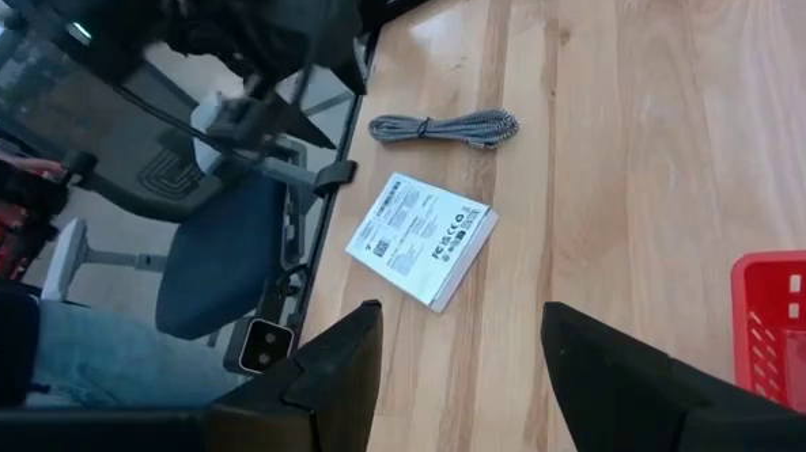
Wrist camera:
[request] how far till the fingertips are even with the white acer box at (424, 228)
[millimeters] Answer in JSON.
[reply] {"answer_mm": 228}
